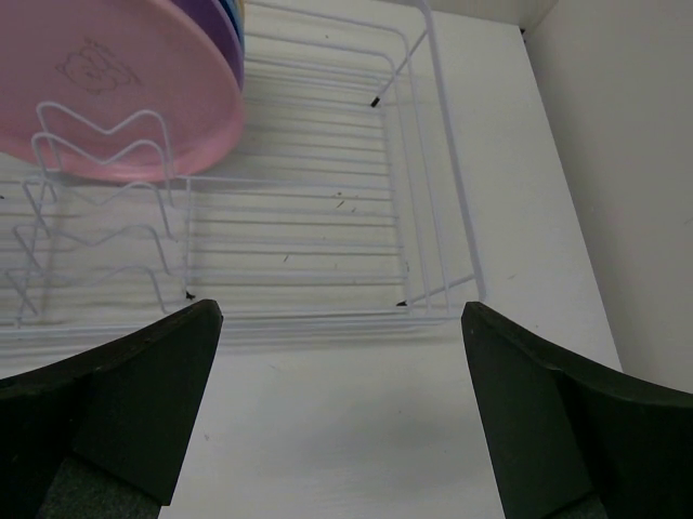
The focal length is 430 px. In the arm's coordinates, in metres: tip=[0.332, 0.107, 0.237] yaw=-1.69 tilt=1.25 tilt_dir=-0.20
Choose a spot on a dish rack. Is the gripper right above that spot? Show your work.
Dish rack: at (330, 226)
Going straight down, the gripper lands at: (286, 375)
Error right in the image ≈ 0.033 m
Error up in the image ≈ 0.142 m
Image right, in the arm's axes = (cos(yaw), sin(yaw)) = (cos(-1.69), sin(-1.69)) = (-0.119, -0.993)
Image up, in the arm's axes = (-sin(yaw), cos(yaw)) = (0.993, -0.119)
Move = error right · image right + error up · image up = 0.033 · (-0.119, -0.993) + 0.142 · (0.993, -0.119) = (0.137, -0.050) m
New position = tip + move = (0.332, 0.107) + (0.137, -0.050) = (0.469, 0.057) m
Distance to move = √(0.137² + (-0.050)²) = 0.146 m
Lined up (within 0.02 m)? 0.146 ≥ 0.02, so no
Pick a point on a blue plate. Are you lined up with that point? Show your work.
Blue plate: at (236, 22)
Going straight down, the gripper lands at: (286, 375)
Error right in the image ≈ -0.061 m
Error up in the image ≈ 0.223 m
Image right, in the arm's axes = (cos(yaw), sin(yaw)) = (cos(-1.69), sin(-1.69)) = (-0.119, -0.993)
Image up, in the arm's axes = (-sin(yaw), cos(yaw)) = (0.993, -0.119)
Move = error right · image right + error up · image up = -0.061 · (-0.119, -0.993) + 0.223 · (0.993, -0.119) = (0.229, 0.034) m
New position = tip + move = (0.332, 0.107) + (0.229, 0.034) = (0.561, 0.141) m
Distance to move = √(0.229² + 0.034²) = 0.232 m
Lined up (within 0.02 m)? 0.232 ≥ 0.02, so no
